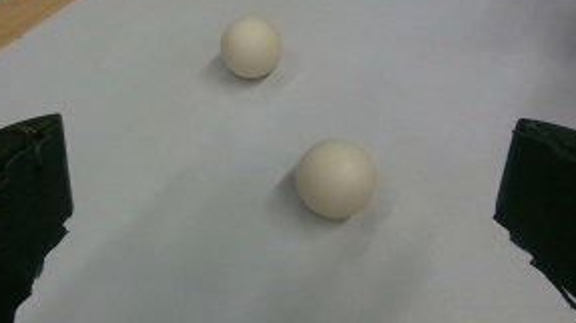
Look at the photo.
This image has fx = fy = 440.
What's the white ball near (336, 171)'s width? Round it. -> about 4 cm
How far does the white ball near (336, 171) lie from the point of view of this shot? Round it. -> about 21 cm
